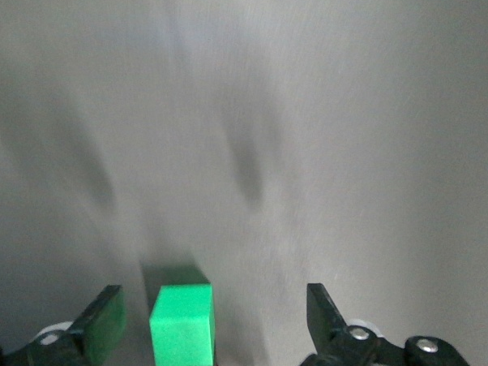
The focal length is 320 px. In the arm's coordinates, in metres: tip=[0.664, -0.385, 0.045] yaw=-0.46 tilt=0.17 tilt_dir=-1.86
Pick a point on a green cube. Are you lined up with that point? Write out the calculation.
Green cube: at (181, 322)
Where the gripper would land: (218, 260)
Offset right in the image ~ -0.020 m
Offset up in the image ~ -0.018 m
Image right, in the arm's axes = (cos(yaw), sin(yaw)) = (cos(-0.46), sin(-0.46)) = (0.896, -0.444)
Image up, in the arm's axes = (-sin(yaw), cos(yaw)) = (0.444, 0.896)
Move = offset right * image right + offset up * image up = -0.020 * (0.896, -0.444) + (-0.018) * (0.444, 0.896) = (-0.026, -0.007) m
Target = tip + move = (0.664, -0.385) + (-0.026, -0.007) = (0.638, -0.392) m
Length of the move = sqrt((-0.026)**2 + (-0.007)**2) = 0.027 m
Lined up (within 0.02 m)? 0.027 >= 0.02, so no
